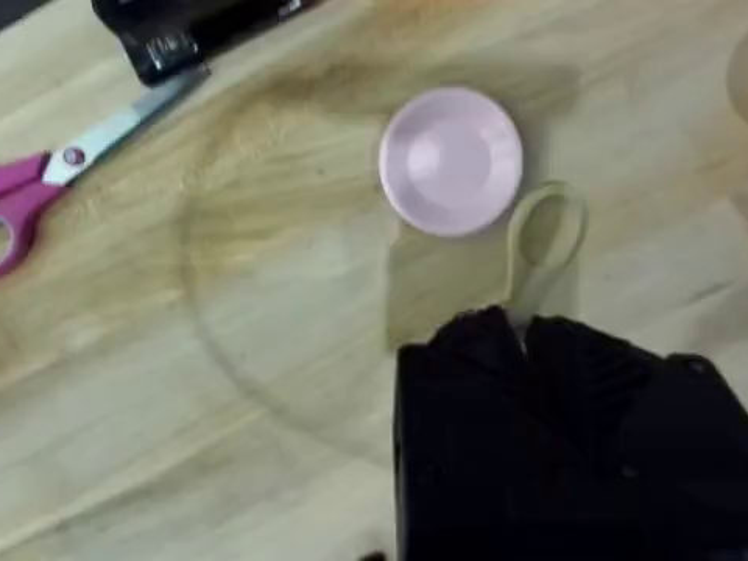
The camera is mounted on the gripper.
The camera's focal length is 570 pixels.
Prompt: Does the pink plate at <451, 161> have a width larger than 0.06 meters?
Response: Yep.

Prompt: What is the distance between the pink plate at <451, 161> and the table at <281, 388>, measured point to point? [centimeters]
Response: Roughly 16.9 centimeters.

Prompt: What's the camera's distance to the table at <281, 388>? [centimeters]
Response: Around 34.8 centimeters.

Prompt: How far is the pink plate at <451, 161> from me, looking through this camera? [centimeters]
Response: Its depth is about 31.9 centimeters.

